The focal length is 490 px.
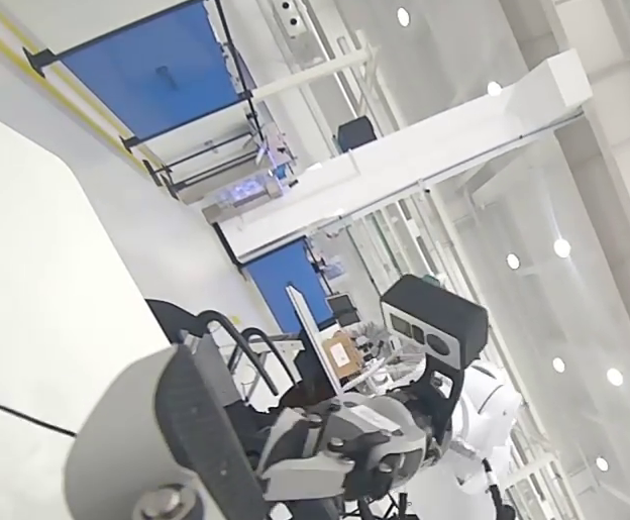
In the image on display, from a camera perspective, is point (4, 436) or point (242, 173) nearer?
point (4, 436)

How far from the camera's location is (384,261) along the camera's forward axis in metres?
6.191

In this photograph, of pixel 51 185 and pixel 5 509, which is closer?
pixel 5 509

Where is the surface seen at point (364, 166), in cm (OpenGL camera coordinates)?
(48.0, 88.8, -485.9)

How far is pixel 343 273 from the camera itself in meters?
5.930

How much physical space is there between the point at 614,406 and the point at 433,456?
5.635 meters

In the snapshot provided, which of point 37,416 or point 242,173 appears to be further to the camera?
point 242,173

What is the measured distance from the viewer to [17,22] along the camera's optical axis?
304.0 centimetres

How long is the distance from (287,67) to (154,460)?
5.768m

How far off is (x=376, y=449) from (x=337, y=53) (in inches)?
234.10

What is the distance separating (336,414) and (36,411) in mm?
251

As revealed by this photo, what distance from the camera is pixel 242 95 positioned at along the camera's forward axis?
14.605 ft

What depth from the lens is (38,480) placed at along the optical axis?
13.96 inches

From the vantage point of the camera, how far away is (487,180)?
220.17 inches

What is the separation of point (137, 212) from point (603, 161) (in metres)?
3.813

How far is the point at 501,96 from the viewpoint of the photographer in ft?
14.731

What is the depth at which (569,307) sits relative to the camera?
4980 millimetres

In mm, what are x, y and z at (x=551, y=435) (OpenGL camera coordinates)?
(2888, -2134, -5323)

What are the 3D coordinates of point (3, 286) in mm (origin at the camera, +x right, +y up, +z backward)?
(-255, -25, -466)

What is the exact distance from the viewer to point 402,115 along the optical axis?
612.4 cm

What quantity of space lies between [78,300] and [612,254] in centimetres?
486.3

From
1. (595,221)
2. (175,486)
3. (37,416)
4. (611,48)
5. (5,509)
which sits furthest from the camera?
(595,221)

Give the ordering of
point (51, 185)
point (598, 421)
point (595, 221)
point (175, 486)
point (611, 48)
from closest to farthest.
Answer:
point (175, 486)
point (51, 185)
point (611, 48)
point (595, 221)
point (598, 421)
